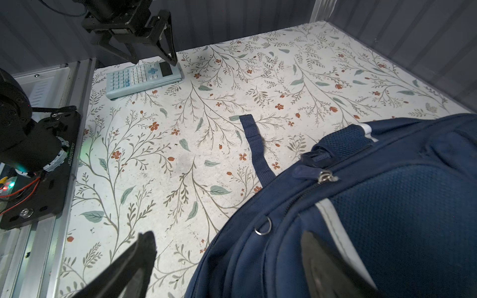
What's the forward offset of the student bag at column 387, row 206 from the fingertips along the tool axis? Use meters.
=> 0.020 meters.
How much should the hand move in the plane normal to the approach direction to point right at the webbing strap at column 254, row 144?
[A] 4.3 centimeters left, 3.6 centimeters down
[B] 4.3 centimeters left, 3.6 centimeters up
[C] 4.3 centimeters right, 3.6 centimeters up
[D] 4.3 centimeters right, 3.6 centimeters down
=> D
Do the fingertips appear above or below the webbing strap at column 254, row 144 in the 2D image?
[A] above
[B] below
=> B
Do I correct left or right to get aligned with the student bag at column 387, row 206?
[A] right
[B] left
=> A
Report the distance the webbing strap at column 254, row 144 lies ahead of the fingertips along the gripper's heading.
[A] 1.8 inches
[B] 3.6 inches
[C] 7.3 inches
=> C
